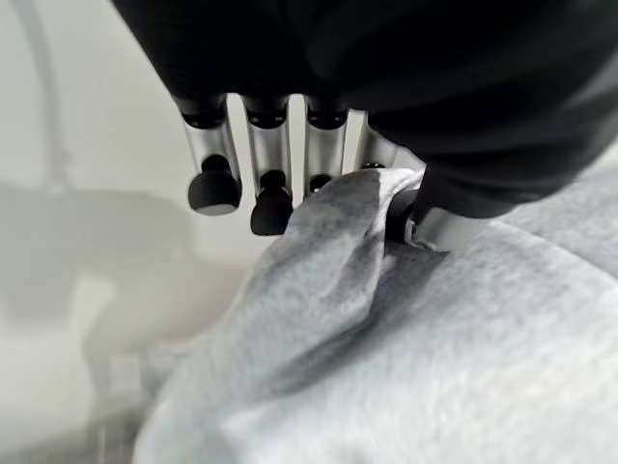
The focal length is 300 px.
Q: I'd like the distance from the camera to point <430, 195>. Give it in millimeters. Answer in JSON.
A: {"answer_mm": 82}
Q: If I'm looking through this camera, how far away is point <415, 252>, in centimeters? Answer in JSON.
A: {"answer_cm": 10.7}
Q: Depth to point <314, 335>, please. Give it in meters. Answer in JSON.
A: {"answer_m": 0.097}
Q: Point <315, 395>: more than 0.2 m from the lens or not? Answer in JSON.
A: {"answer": false}
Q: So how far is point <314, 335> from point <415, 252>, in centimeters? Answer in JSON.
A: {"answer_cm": 4.6}
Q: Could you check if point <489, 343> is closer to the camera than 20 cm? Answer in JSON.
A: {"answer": true}
